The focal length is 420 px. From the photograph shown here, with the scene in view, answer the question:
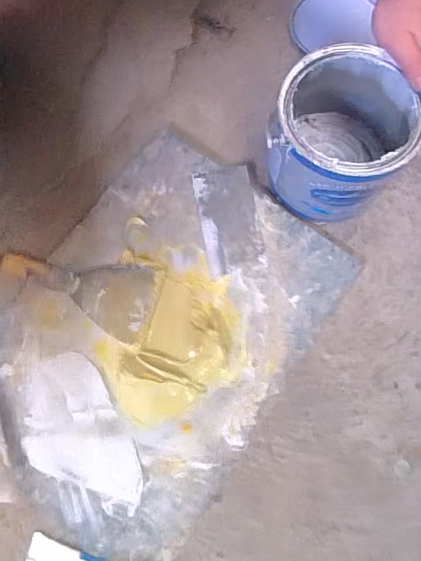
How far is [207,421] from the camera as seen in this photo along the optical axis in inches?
19.98

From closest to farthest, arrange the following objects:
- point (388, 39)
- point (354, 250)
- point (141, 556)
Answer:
point (388, 39) → point (141, 556) → point (354, 250)

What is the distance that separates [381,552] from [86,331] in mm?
399

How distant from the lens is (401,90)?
442mm

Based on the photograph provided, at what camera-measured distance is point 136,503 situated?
49.6cm

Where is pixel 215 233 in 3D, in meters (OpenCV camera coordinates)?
(0.005, -0.064, 0.543)

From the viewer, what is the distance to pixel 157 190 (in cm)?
55.2

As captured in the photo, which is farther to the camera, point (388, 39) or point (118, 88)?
point (118, 88)

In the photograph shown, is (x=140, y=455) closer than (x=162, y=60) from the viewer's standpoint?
Yes

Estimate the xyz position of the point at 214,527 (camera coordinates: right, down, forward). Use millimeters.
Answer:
(3, 258, 502)

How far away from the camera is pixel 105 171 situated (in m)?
0.559

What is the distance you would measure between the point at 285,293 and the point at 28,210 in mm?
348

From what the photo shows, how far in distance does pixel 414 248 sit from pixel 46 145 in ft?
1.688

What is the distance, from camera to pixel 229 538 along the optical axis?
1.650 feet

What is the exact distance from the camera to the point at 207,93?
594mm

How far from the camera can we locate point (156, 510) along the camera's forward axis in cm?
49.7

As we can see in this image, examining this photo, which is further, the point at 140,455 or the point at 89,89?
the point at 89,89

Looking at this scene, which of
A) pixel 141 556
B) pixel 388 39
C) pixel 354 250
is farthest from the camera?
pixel 354 250

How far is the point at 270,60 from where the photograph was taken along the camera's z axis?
1.985 feet

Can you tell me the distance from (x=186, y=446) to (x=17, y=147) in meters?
0.435

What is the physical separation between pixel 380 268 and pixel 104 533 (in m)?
0.442

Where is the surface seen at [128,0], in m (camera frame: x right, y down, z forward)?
(-0.125, -0.425, 0.582)

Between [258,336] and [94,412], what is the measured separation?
20.9 cm
